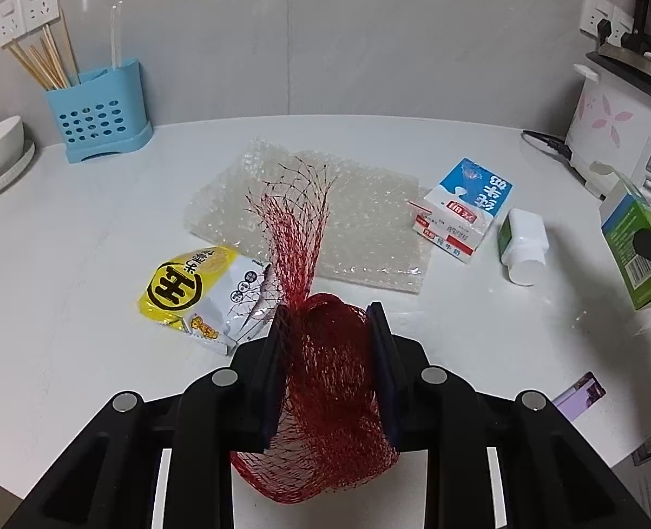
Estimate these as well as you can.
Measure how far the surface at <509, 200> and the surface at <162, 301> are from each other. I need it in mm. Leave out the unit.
394
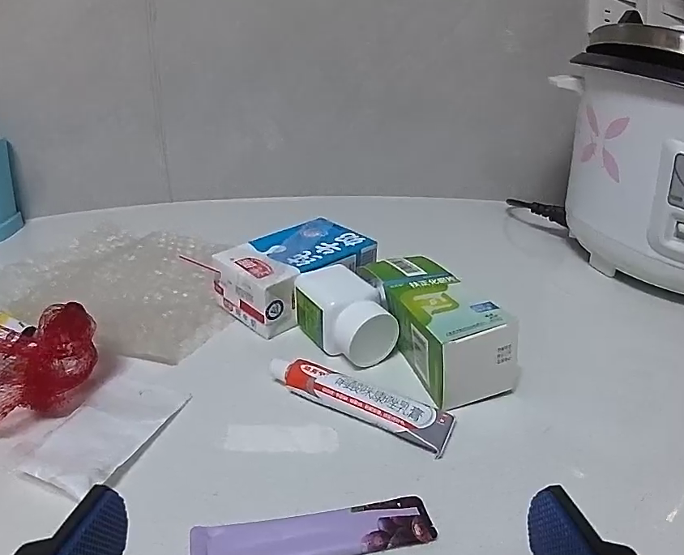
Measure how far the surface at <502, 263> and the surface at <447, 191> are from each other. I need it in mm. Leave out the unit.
196
